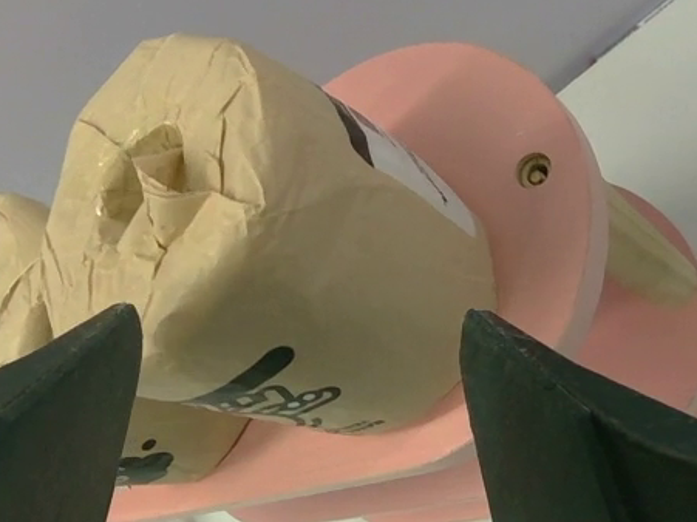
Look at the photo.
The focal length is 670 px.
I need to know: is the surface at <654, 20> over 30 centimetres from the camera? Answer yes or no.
Yes.
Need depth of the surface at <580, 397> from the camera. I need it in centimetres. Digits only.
9.2
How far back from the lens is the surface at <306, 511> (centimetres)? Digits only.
46.6
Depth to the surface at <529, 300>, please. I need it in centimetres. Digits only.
22.5
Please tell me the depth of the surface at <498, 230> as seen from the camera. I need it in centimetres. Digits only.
23.9
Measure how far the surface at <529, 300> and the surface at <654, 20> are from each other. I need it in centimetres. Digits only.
49.3
